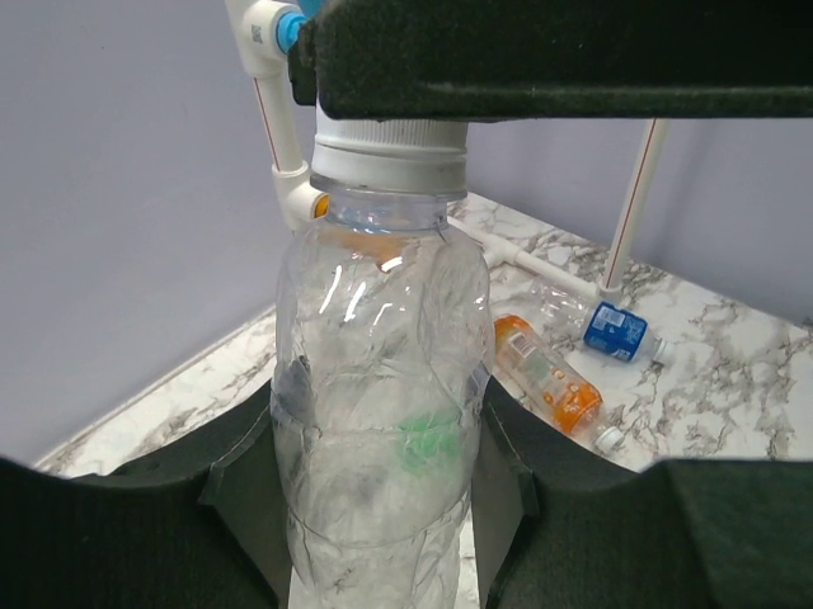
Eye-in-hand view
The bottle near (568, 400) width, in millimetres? ~63 millimetres.
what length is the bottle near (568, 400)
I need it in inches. ~8.2 inches.
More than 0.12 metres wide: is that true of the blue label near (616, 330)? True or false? False.
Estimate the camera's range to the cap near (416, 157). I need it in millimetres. ~89 millimetres.
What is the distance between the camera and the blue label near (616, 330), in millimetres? ~668 millimetres.
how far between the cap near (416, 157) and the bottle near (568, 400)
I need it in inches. ~21.5 inches.
